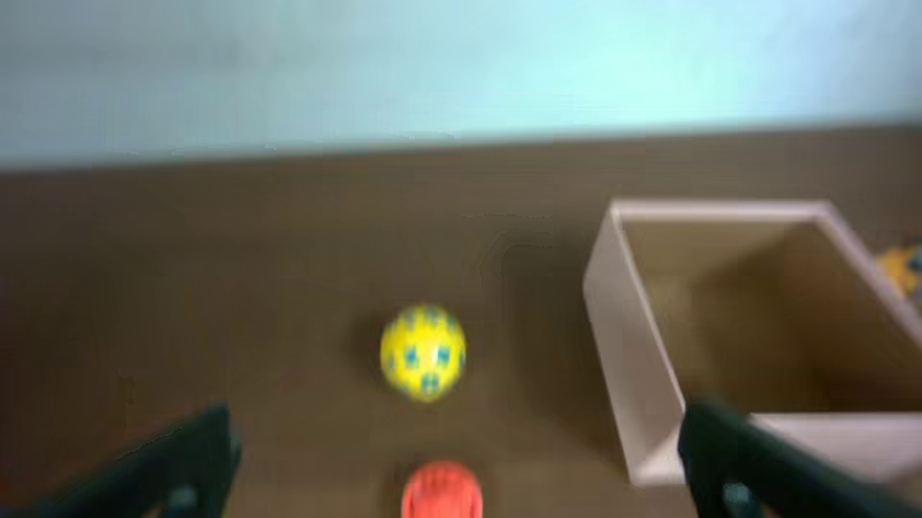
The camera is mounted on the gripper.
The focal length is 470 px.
Operator: Looking down the gripper's axis, how far ahead of the tips is the yellow ball?
Robot: 20.3 centimetres
Operator: Does the end effector need a leftward or rightward shift to align with the yellow ball?
Robot: left
